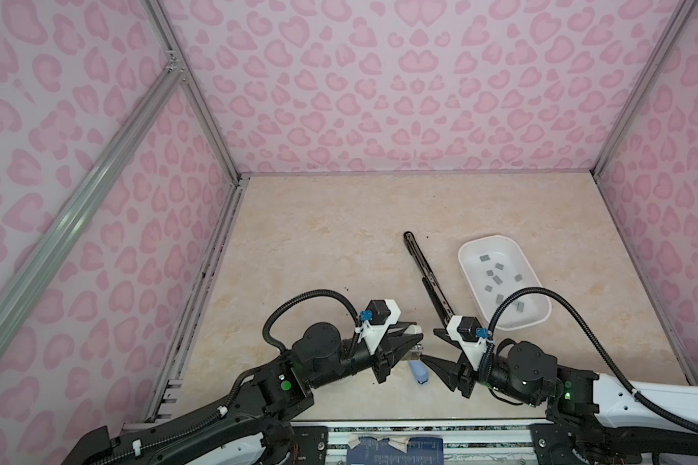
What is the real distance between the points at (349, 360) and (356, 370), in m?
0.024
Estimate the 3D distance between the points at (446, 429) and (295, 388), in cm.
36.9
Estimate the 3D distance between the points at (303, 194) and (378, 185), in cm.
23.6
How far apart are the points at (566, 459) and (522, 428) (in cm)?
9.0
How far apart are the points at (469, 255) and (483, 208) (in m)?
0.190
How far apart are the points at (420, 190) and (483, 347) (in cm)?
63.9
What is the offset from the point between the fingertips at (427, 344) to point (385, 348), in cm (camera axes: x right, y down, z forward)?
-7.6, -2.2, -8.3
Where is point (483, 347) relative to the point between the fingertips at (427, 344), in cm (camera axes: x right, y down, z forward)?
8.4, -2.9, -9.4
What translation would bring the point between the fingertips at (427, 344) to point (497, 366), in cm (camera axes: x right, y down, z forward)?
10.9, 0.7, -8.2
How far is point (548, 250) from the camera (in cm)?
104.7
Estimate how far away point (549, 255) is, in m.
1.038
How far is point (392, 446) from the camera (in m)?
0.722
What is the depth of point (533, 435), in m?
0.755
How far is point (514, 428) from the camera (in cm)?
78.2
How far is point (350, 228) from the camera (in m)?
1.105
